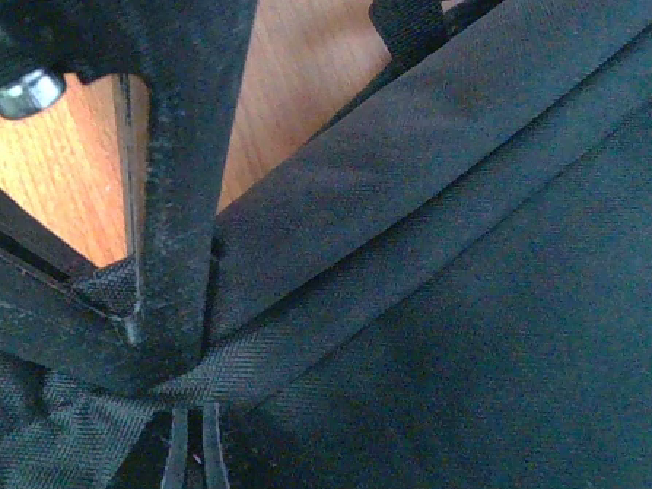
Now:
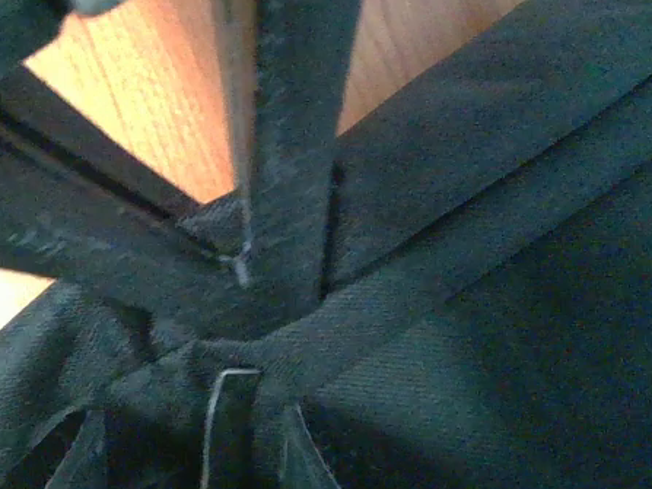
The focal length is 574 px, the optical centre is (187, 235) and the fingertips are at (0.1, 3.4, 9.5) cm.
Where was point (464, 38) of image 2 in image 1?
[309, 128]
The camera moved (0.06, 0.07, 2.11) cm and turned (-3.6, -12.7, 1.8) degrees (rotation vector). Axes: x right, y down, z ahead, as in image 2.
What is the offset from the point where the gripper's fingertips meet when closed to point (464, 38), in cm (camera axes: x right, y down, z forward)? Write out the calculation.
Same point in image 1: (309, 128)
Lens distortion: too large to triangulate
Estimated depth ~ 20.3 cm
Right of the camera = (x - centre x) * depth / focal length = (464 - 187) * 20.3 / 574 = 9.8 cm
Down from the camera = (y - centre y) * depth / focal length = (38 - 235) * 20.3 / 574 = -7.0 cm
Offset = (right, down, depth) - fingertips = (9.8, -7.0, 20.3) - (0.1, 3.4, 9.5) = (9.7, -10.4, 10.8) cm
Is that point where the fingertips would close? no
